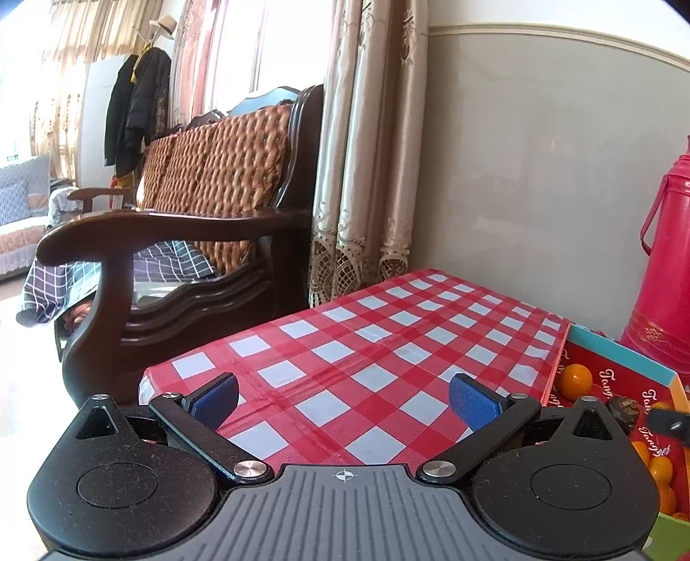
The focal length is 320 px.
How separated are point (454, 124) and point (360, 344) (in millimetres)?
492

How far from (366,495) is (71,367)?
0.621 metres

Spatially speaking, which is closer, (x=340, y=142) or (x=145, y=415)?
(x=145, y=415)

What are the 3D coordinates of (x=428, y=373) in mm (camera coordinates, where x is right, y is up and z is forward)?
(81, -72, 299)

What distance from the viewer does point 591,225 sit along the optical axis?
420 mm

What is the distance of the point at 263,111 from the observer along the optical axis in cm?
74.9

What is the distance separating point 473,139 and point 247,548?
659 mm

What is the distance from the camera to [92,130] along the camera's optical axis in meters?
1.761

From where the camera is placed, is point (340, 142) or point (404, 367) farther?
point (340, 142)

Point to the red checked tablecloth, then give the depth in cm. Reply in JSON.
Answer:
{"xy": [379, 345], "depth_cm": 33.9}

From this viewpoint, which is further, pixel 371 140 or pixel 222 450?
pixel 371 140

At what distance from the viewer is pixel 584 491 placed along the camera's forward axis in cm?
4.3

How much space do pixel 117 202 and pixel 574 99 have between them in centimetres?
225.3

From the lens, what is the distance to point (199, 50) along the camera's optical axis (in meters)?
1.237

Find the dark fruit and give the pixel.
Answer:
(623, 412)

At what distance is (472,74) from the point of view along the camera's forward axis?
48.9 cm

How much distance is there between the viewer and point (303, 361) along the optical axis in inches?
11.74

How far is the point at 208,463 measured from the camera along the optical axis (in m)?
0.063

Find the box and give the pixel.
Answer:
(620, 357)

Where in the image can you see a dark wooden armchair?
[172,241]

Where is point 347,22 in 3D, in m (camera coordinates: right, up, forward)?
(0.006, 0.556, 0.472)
